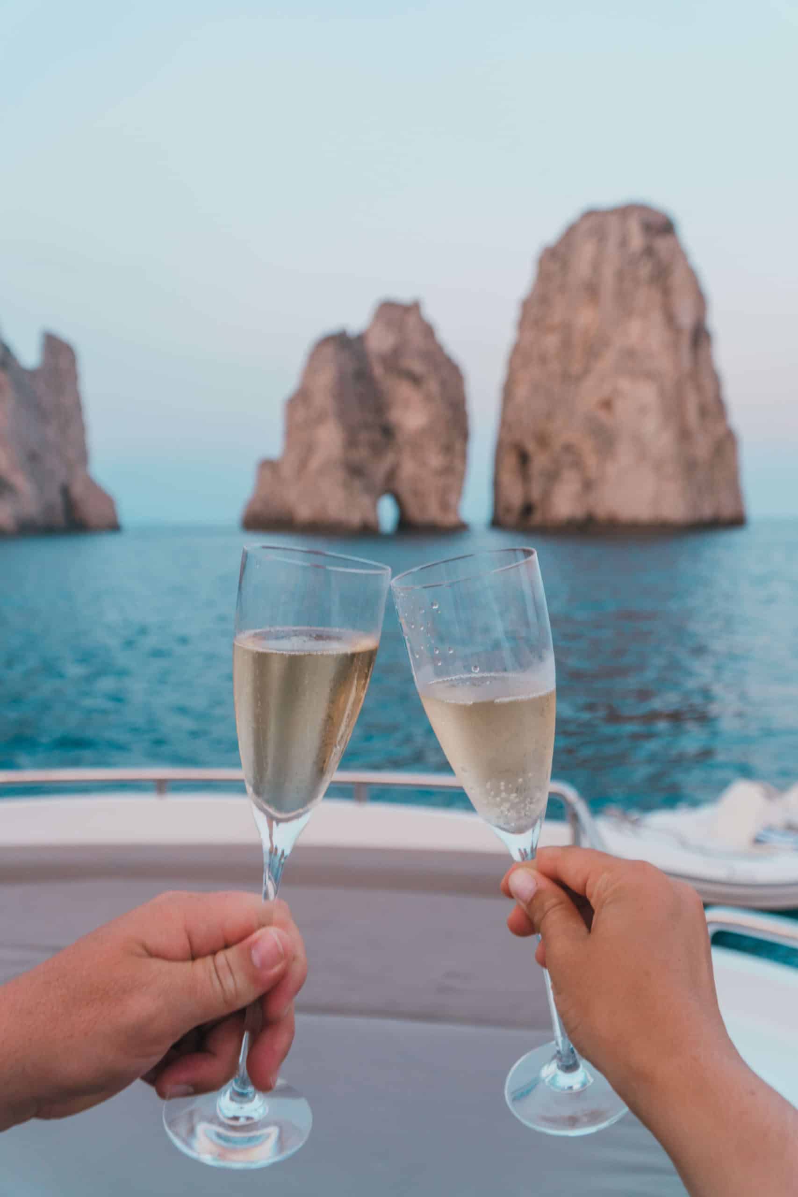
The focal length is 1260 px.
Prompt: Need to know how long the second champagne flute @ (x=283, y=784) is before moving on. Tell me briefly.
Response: It comes to about 22.7 cm.

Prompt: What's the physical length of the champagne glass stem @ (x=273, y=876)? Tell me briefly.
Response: close to 10.5 cm

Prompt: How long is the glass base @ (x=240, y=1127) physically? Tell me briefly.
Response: I'd say 5.3 cm.

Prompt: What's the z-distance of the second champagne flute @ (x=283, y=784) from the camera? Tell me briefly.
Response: That's 45.7 cm.

